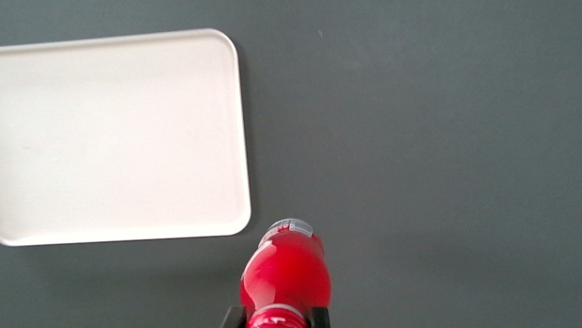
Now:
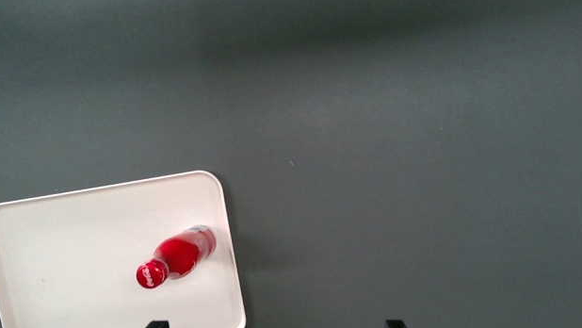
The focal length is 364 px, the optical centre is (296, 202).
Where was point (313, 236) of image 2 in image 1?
[337, 123]
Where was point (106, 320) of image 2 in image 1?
[96, 199]
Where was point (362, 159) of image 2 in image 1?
[404, 36]
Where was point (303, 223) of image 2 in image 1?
[327, 107]
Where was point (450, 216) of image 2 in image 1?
[499, 115]
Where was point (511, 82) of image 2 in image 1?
out of view
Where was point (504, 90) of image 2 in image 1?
out of view
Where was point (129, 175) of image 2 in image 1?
[130, 31]
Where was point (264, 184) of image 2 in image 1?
[286, 55]
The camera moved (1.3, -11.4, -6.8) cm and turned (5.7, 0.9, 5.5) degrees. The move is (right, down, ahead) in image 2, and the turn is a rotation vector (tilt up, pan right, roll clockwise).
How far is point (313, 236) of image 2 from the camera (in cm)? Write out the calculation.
In image 1: (337, 123)
Lens distortion: small
Without the rotation = (337, 123) rotated by (-5.7, -0.9, -5.5) degrees = (325, 157)
Disparity in y = 157 − 236 = -79 px
Pixels from centre = 157 − 202 = -45 px
Depth = (focal length × move down − pixels from centre × move ahead) / disparity = (364 × (-11.4) − (-45) × (-6.8)) / (-79) = (-4149.6 − 306) / (-79) = -4455.6 / (-79) = 56.4 cm
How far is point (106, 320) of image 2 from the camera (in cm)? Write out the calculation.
In image 1: (96, 199)
Lens distortion: small
Without the rotation = (96, 199) rotated by (-5.7, -0.9, -5.5) degrees = (89, 255)
Disparity in y = 255 − 320 = -65 px
Pixels from centre = 255 − 202 = 53 px
Depth = (focal length × move down − pixels from centre × move ahead) / disparity = (364 × (-11.4) − 53 × (-6.8)) / (-65) = (-4149.6 − (-360.4)) / (-65) = -3789.2 / (-65) = 58.3 cm
